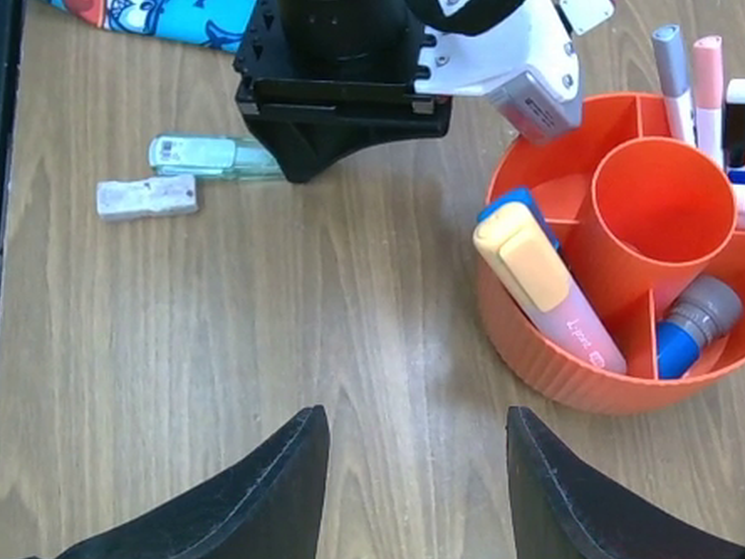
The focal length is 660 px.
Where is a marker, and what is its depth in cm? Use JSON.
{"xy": [510, 240], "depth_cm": 23.7}
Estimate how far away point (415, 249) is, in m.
0.391
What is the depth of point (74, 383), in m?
0.350
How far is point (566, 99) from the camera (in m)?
0.282
